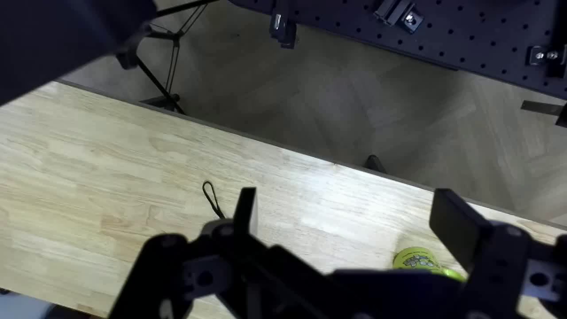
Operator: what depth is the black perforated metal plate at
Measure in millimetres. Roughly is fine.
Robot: Around 441 mm.
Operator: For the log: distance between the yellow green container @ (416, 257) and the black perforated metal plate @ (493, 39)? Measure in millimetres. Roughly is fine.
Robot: Just about 379 mm.
